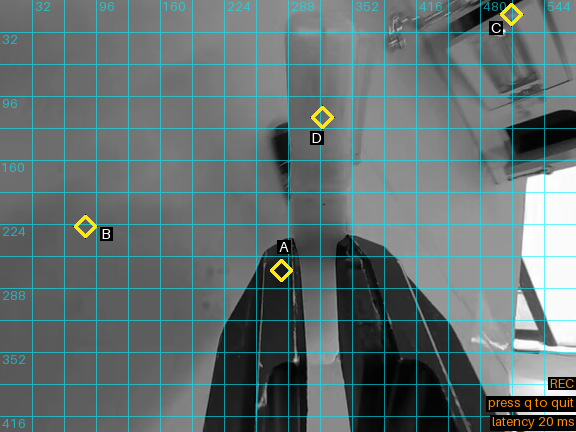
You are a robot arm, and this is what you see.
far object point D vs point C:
point C
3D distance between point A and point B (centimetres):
6.7
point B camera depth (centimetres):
10.7
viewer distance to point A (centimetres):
7.9
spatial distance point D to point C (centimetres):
31.2
